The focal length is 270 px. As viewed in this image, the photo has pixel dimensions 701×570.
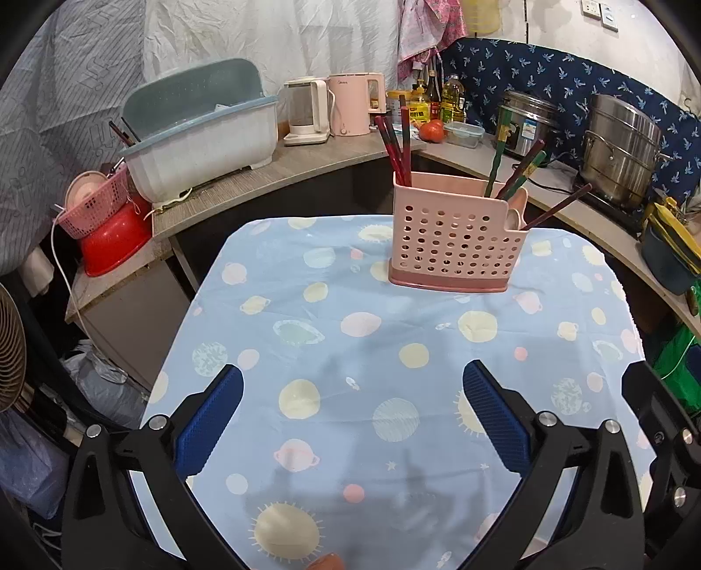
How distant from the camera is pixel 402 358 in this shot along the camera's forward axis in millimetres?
298

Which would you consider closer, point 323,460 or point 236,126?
point 323,460

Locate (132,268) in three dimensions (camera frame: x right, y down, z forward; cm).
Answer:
(-51.3, -3.7, 48.1)

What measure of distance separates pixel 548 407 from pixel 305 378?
289 millimetres

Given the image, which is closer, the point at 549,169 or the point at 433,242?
the point at 433,242

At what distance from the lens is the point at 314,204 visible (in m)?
1.084

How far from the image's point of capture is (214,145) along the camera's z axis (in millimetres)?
496

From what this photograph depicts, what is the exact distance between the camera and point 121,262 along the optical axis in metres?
0.496

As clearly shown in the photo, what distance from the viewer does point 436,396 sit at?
261mm

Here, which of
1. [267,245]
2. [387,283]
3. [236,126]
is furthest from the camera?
[236,126]

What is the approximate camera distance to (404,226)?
320 millimetres

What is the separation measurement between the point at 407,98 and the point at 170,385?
1.174 metres

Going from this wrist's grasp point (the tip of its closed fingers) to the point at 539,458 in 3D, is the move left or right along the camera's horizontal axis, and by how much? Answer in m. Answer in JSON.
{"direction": "right", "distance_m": 0.051}

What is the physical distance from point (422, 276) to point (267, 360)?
0.759ft

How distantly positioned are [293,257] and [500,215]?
307mm

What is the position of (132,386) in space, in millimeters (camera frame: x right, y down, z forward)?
(-682, 317, 589)

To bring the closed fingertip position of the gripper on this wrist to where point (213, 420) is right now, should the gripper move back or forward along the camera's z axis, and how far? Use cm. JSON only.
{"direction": "back", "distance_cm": 5.4}

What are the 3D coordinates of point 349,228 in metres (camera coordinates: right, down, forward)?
(-0.002, -0.097, 0.457)

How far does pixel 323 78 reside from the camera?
26.38 inches

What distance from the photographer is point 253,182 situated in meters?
0.556

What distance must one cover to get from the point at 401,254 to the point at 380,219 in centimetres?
14.8

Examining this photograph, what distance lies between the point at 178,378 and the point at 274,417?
14.4 cm

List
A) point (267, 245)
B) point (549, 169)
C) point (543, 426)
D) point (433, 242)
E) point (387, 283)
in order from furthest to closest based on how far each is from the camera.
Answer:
1. point (549, 169)
2. point (267, 245)
3. point (387, 283)
4. point (433, 242)
5. point (543, 426)

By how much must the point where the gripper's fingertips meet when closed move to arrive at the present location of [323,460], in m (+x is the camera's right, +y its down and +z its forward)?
(-0.026, 0.134, 0.089)

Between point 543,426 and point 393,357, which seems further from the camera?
point 393,357

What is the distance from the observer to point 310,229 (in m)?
0.460

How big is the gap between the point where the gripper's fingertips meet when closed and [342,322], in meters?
0.207
